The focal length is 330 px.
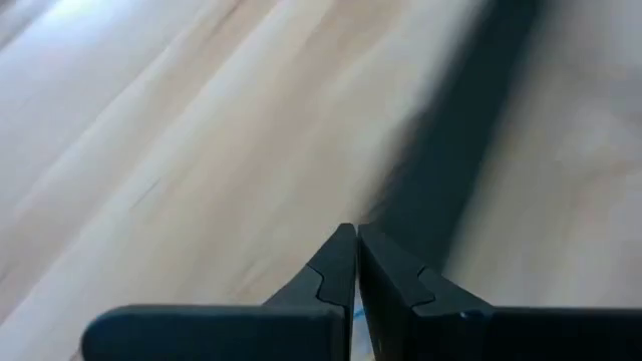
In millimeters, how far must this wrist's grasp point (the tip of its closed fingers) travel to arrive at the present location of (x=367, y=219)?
111

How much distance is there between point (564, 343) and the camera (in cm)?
3.5

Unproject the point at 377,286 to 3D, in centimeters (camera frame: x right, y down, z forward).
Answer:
(1.3, 2.4, 7.7)

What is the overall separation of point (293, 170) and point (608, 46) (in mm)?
271

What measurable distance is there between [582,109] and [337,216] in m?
0.205

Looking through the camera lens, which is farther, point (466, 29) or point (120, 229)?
point (466, 29)

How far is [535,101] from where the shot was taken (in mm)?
244

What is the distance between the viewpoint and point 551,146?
0.237 m

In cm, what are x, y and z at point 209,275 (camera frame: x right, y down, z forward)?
(-7.2, 5.8, 20.5)

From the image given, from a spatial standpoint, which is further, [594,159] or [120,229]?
[594,159]

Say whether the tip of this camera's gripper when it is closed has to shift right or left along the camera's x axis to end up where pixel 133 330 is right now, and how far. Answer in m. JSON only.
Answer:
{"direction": "left", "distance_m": 0.031}

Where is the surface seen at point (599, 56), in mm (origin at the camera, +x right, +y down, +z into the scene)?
(219, -100, 255)

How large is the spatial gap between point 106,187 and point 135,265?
0.056m

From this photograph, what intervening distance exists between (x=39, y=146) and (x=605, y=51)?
1.394ft

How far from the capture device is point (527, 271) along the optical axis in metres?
0.217

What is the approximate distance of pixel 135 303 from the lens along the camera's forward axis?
19.9 centimetres

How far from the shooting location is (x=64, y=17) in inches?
9.33

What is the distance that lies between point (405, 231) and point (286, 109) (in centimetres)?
11.8

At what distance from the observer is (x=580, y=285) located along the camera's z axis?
0.712 ft

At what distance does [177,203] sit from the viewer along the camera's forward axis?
214mm

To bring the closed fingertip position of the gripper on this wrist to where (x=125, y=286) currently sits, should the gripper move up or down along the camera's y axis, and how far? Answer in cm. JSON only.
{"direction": "down", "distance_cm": 4.5}

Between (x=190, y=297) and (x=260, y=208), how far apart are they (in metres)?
0.070

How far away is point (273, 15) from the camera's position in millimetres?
248

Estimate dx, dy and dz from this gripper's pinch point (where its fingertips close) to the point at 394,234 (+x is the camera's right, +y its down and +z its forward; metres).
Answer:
(0.038, 0.015, 0.108)
